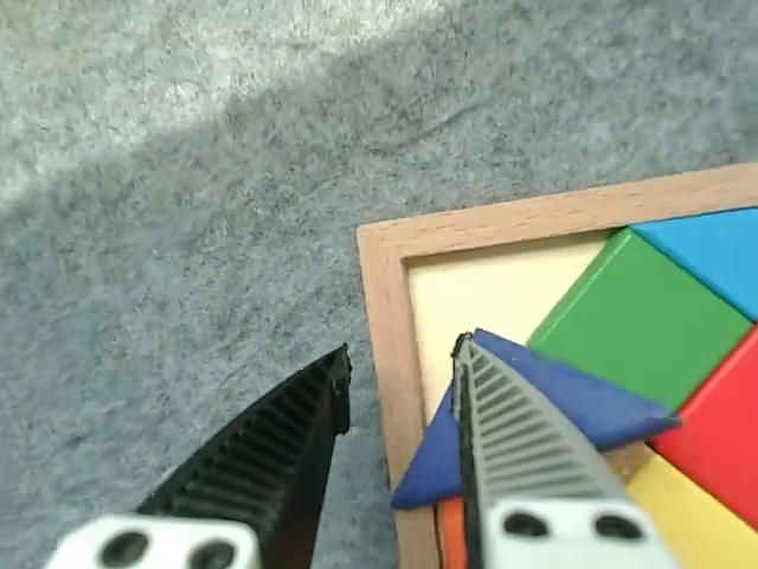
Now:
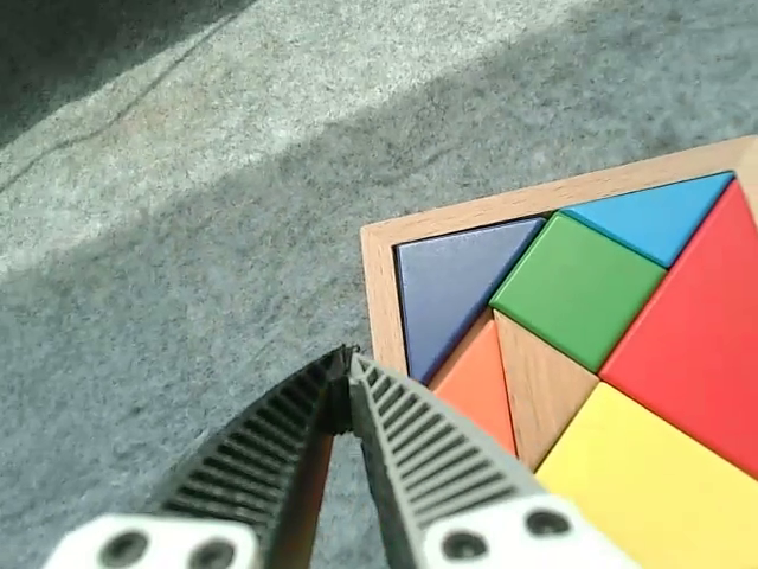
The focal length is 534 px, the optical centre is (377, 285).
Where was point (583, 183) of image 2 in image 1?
[664, 190]
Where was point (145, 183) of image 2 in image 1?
[21, 119]
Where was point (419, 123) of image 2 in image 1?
[432, 58]
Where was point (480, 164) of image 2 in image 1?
[518, 133]
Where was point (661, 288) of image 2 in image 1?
[743, 347]
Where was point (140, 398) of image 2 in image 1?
[78, 426]
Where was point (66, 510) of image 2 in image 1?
[17, 548]
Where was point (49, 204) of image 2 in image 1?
out of view
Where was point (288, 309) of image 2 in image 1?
[261, 325]
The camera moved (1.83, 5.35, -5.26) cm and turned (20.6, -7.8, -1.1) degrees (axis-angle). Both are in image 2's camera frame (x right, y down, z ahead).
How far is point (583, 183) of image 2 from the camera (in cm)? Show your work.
Match in image 1: (664, 190)
Lens distortion: small
With the camera's turn undone = (664, 190) rotated by (-20.6, 7.8, 1.1) degrees = (767, 391)
Shift in y = 391 - 183 = 208 px
Pixels from centre = 391 - 285 = 106 px
Depth = (focal length × move down - pixels from centre × move ahead) / shift = (534 × 5.35 - 106 × (-5.26)) / 208 = (2856.9 - (-557.56)) / 208 = 3414.46 / 208 = 16.4 cm
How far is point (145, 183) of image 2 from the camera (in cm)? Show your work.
Match in image 1: (21, 119)
Lens distortion: small
With the camera's turn undone = (21, 119) rotated by (-20.6, 7.8, 1.1) degrees = (132, 316)
Shift in y = 316 - 183 = 133 px
Pixels from centre = 316 - 285 = 31 px
Depth = (focal length × move down - pixels from centre × move ahead) / shift = (534 × 5.35 - 31 × (-5.26)) / 133 = (2856.9 - (-163.06)) / 133 = 3019.96 / 133 = 22.7 cm
